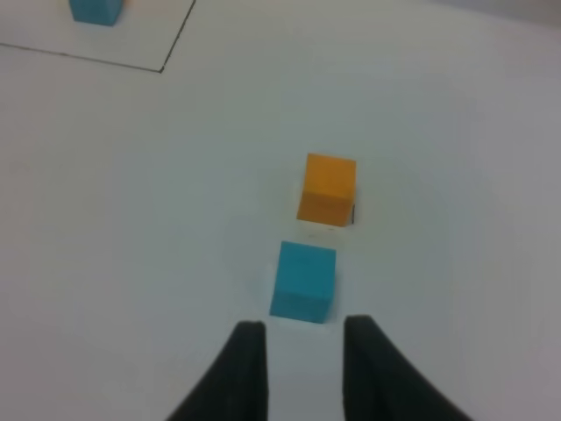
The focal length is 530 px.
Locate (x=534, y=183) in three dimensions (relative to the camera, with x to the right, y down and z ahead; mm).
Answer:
(230, -25, 492)

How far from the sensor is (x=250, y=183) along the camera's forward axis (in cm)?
45.0

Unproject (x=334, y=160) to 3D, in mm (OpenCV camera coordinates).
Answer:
(42, -41, 428)

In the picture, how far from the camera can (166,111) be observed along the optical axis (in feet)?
1.602

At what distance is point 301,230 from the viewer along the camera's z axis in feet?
1.407

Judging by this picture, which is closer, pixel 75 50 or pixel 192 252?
pixel 192 252

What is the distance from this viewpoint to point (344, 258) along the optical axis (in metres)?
0.417

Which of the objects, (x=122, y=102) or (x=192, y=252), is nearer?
(x=192, y=252)

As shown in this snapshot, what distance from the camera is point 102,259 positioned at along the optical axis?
39.1cm

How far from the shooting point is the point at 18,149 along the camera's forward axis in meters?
0.441

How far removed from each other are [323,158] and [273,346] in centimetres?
15.3

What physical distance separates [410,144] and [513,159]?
0.098 metres

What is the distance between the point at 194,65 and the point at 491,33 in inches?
13.83

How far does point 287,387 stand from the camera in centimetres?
35.1

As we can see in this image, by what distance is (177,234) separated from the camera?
41.1 centimetres

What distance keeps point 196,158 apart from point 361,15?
291 mm

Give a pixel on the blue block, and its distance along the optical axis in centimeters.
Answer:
(302, 281), 36.1 centimeters
